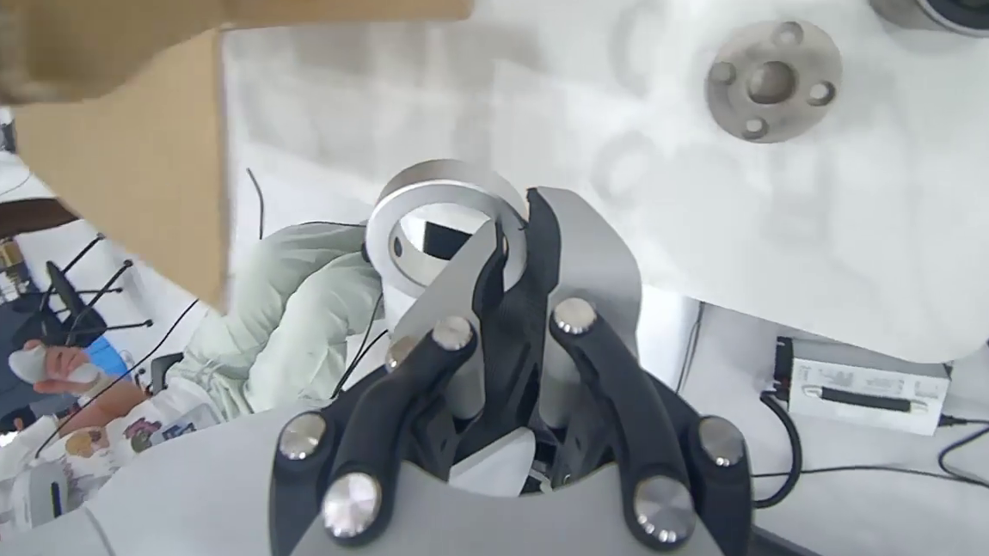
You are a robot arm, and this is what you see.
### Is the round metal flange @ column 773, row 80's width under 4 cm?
no

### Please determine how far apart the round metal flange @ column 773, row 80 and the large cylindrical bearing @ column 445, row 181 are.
16.5 cm

